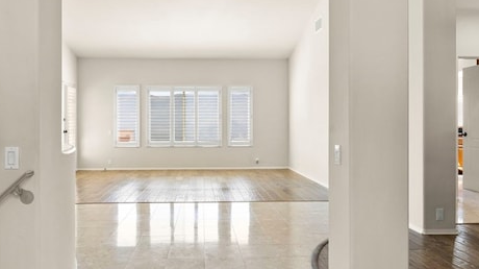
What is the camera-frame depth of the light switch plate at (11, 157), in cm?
222.7
